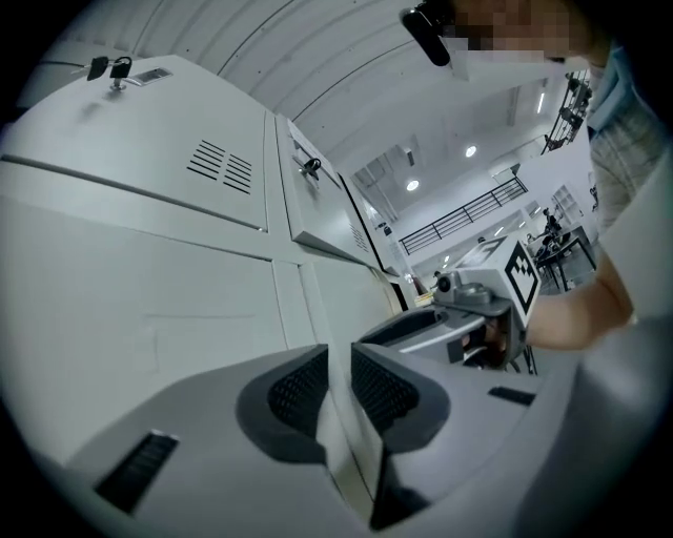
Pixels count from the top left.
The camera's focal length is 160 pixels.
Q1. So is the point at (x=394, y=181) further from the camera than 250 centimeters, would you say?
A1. Yes

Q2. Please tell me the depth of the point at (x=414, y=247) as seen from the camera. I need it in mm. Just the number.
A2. 5581

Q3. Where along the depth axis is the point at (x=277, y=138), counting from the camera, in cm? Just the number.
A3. 25.6

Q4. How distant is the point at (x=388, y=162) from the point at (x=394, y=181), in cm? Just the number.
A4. 79.7

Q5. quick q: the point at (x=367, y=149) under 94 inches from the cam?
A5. Yes

